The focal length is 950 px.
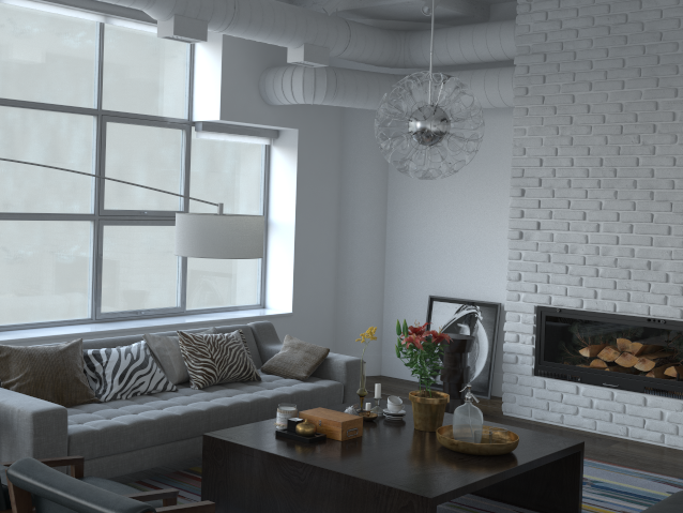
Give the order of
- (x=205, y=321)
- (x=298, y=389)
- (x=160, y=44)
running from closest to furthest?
(x=298, y=389), (x=205, y=321), (x=160, y=44)

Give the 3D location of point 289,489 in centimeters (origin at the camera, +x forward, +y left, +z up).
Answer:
(424, 23, -103)

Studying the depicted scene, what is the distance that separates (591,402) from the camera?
22.4ft

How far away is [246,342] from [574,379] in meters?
2.34

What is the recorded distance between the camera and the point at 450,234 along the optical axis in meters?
8.20

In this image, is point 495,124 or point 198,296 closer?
point 495,124

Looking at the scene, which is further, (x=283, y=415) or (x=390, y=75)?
(x=390, y=75)

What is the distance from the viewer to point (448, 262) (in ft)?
27.0

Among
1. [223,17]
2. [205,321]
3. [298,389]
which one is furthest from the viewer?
[205,321]

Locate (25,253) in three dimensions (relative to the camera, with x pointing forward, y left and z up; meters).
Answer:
(23.37, 7.95, 0.07)

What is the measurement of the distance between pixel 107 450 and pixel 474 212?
429 centimetres

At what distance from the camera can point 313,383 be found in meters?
5.98

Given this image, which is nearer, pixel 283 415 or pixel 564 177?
pixel 283 415

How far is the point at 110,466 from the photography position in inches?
184

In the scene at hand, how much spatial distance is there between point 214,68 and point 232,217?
3.31m

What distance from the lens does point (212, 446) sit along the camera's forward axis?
4.55 m

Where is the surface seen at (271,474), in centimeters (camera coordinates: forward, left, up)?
(432, 32, -98)

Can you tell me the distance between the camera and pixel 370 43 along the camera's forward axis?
7561 mm

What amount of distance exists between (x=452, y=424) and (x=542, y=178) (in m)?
2.60

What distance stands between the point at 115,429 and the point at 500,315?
4.07 m

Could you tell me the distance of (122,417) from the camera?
4.85 m

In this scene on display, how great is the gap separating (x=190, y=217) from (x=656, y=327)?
359cm

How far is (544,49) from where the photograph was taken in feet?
22.9
